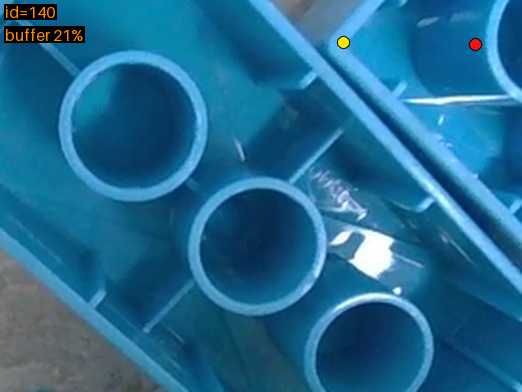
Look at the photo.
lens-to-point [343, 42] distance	7 cm
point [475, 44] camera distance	7 cm
